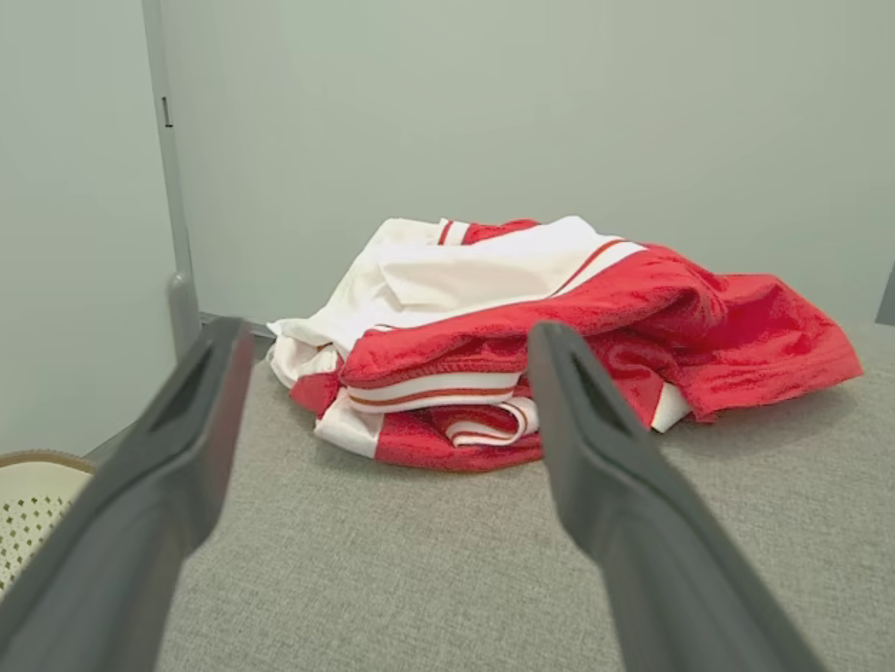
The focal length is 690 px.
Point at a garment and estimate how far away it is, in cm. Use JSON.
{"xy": [403, 362], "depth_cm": 33.0}
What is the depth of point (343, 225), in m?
1.013
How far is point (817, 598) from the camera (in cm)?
27.5
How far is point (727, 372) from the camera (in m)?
0.350
